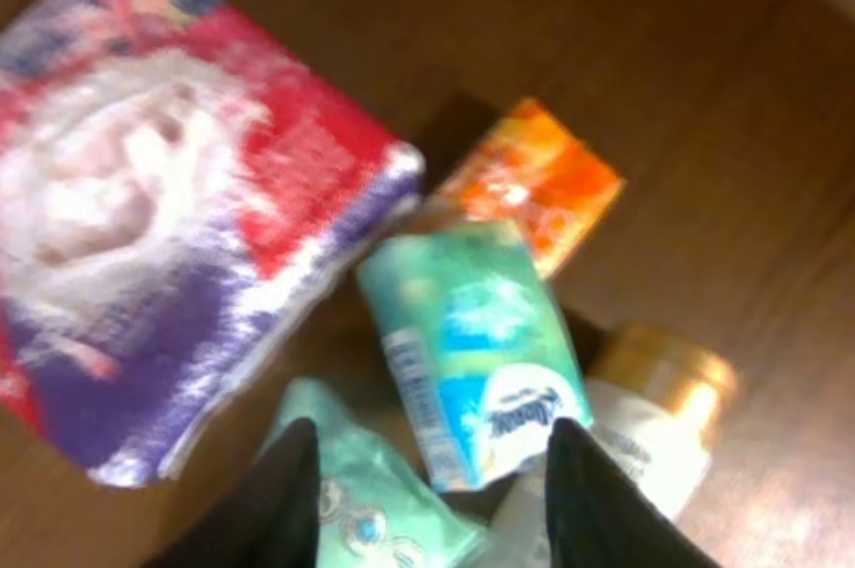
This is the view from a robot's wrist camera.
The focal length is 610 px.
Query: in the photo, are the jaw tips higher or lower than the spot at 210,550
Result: Higher
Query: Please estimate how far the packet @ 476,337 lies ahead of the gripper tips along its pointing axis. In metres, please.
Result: 0.083 m
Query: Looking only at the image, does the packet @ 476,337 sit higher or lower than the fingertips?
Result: Higher
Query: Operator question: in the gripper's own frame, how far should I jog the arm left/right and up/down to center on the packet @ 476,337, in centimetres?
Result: Right: 1.6 cm and down: 3.5 cm
